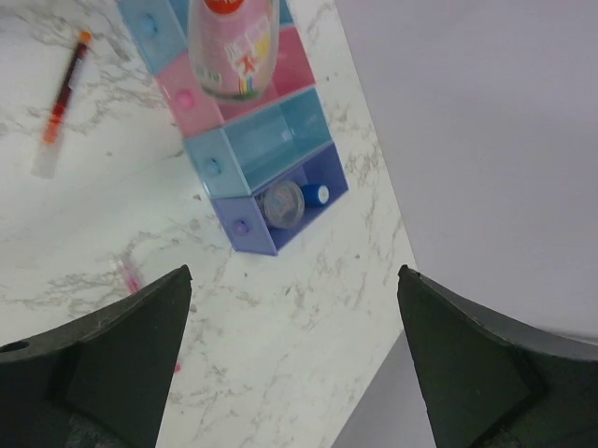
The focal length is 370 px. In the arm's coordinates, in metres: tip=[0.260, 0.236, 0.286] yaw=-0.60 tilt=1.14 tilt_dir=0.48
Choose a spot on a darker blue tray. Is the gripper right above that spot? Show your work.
Darker blue tray: pixel (245, 231)
Going straight down, the gripper lands at: (87, 261)
Offset right in the picture: about 0.150 m
Offset up in the picture: about 0.030 m
Picture right, in the arm's axes = (cos(yaw), sin(yaw)) = (cos(-0.60), sin(-0.60)) = (0.825, -0.565)
Picture up, in the arm's axes = (-sin(yaw), cos(yaw)) = (0.565, 0.825)
Move = offset right * picture right + offset up * picture up = 0.150 * (0.825, -0.565) + 0.030 * (0.565, 0.825) = (0.141, -0.060) m
Goal = tip + move = (0.260, 0.236) + (0.141, -0.060) = (0.401, 0.176) m
Distance to move = sqrt(0.141^2 + (-0.060)^2) = 0.153 m
Lined up (within 0.02 m)? 0.153 >= 0.02, so no
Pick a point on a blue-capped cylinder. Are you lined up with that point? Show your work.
Blue-capped cylinder: pixel (316, 195)
Going straight down, the gripper lands at: (87, 261)
Offset right in the picture: about 0.247 m
Offset up in the picture: about 0.078 m
Picture right, in the arm's axes = (cos(yaw), sin(yaw)) = (cos(-0.60), sin(-0.60)) = (0.825, -0.565)
Picture up, in the arm's axes = (-sin(yaw), cos(yaw)) = (0.565, 0.825)
Move = offset right * picture right + offset up * picture up = 0.247 * (0.825, -0.565) + 0.078 * (0.565, 0.825) = (0.248, -0.075) m
Goal = tip + move = (0.260, 0.236) + (0.248, -0.075) = (0.508, 0.161) m
Distance to move = sqrt(0.248^2 + (-0.075)^2) = 0.259 m
Lined up (within 0.02 m)? 0.259 >= 0.02, so no
